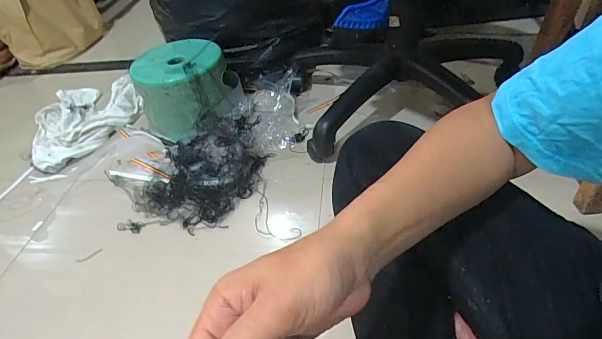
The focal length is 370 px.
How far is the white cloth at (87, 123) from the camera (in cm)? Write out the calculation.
Edges: (31, 161), (142, 98)
Real size ≈ 35.8 cm
Size in pixels = √((142 − 31)² + (161 − 98)²) = 128 px
Distance = focal length × real size / size in pixels = 370 × 35.8 / 128 = 103.5 cm
